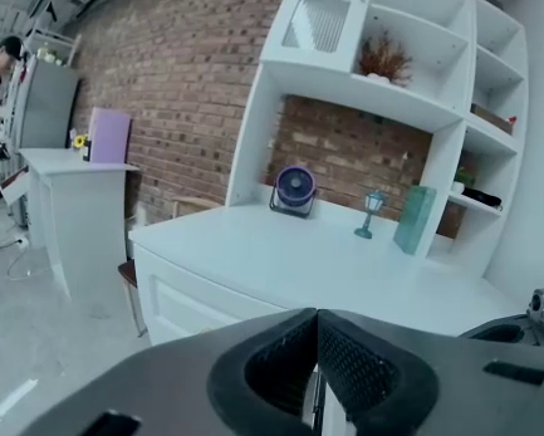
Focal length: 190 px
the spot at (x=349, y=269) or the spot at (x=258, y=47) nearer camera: The spot at (x=349, y=269).
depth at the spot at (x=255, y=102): 0.599m.
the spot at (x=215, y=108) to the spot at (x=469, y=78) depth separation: 0.615m.
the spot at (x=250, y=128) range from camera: 0.637m.
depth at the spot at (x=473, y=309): 0.247m.
